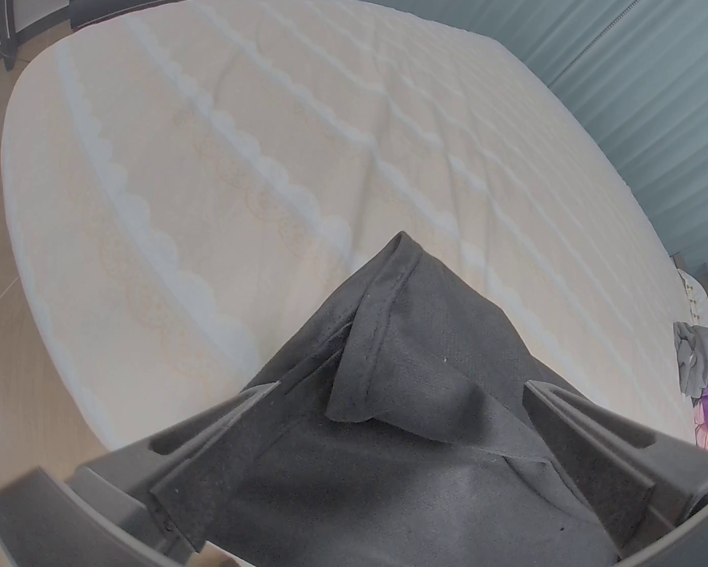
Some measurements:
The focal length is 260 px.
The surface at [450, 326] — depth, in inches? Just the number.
5.5

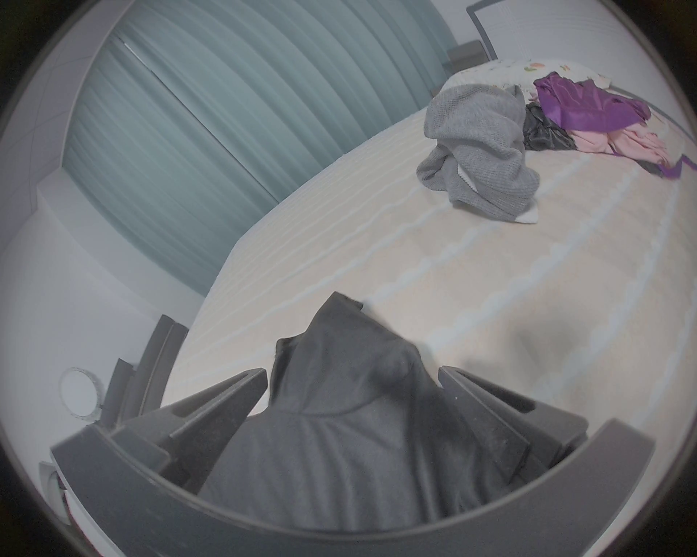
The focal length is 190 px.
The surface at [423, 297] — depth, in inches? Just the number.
7.0

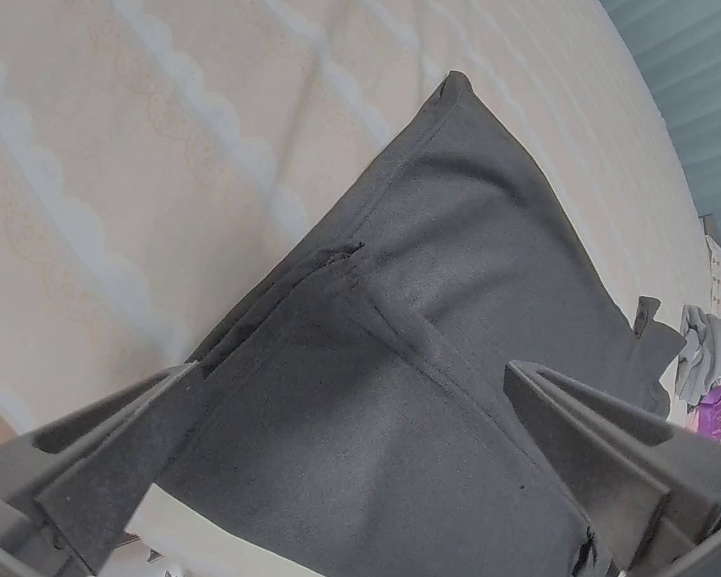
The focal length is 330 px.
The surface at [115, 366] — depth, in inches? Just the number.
4.4

